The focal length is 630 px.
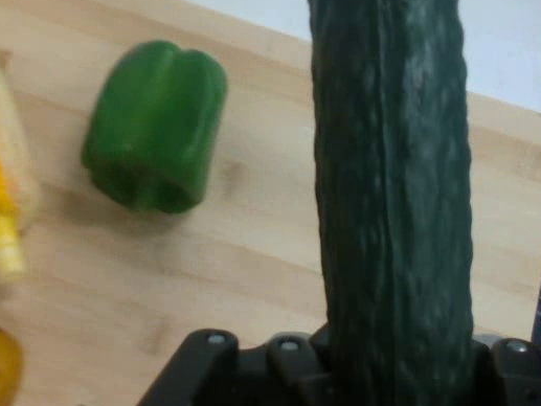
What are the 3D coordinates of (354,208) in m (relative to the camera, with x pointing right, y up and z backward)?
(0.016, -0.001, -0.123)

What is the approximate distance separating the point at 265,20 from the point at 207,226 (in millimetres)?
142

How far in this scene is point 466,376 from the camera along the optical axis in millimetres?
125

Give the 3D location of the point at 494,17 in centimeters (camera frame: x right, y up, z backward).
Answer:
(14.9, 12.4, -42.8)

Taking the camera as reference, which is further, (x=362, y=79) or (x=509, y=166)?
(x=509, y=166)

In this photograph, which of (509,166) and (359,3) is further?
(509,166)

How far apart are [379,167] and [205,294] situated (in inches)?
9.59

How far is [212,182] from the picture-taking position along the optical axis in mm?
368

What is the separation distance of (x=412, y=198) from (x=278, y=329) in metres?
0.240

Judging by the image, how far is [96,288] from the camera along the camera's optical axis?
0.347 meters

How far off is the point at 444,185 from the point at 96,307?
0.263 meters

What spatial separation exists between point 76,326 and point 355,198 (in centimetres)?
25.9

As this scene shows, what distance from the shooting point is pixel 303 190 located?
371 mm

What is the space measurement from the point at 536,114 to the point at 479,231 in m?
0.087

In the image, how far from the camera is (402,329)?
120 millimetres

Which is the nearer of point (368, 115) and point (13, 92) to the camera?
point (368, 115)

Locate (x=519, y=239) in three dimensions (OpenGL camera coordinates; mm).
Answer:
(146, -21, -375)

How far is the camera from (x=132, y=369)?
0.337 m

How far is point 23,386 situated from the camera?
331 millimetres

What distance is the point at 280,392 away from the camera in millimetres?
130

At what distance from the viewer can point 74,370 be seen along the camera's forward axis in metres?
0.335
